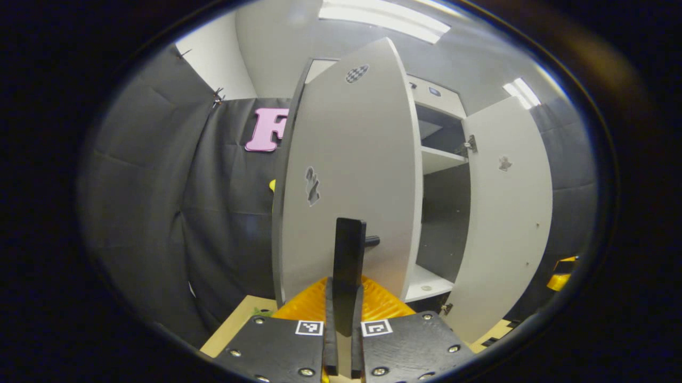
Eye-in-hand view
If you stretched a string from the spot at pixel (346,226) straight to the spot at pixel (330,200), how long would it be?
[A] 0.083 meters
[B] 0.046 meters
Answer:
[B] 0.046 meters
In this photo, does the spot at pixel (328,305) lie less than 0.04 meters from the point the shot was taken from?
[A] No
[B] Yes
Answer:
[A] No
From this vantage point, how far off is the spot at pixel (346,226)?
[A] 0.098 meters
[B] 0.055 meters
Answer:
[A] 0.098 meters
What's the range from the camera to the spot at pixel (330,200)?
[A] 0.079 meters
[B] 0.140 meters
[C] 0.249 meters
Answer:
[B] 0.140 meters
